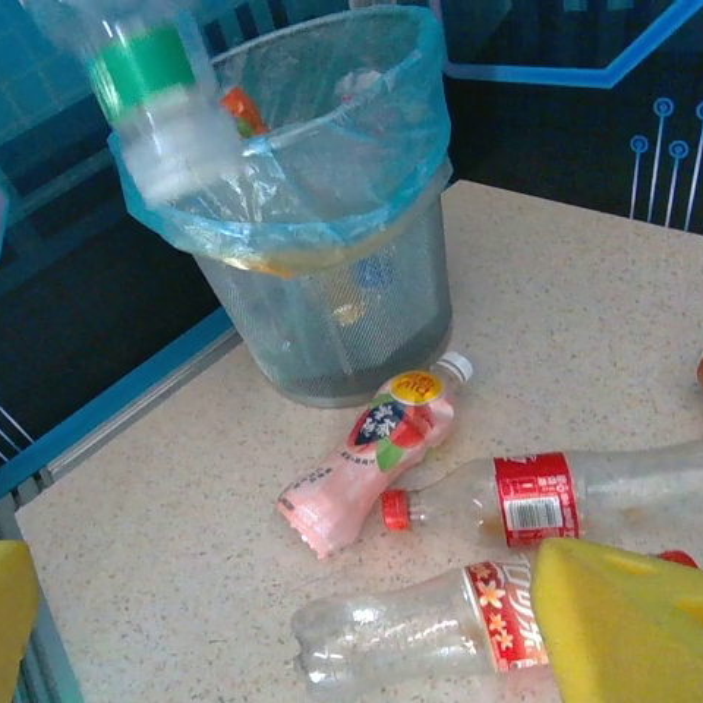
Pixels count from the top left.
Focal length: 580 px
[request] Suppose the picture is rotated 180 degrees. Which side of the gripper would the glossy red cap at (394, 501) then be on, left or right?
[reply] left
[request] Would moving the gripper right in the camera's view bring it closer to the bottle at (407, 418)?
[reply] yes
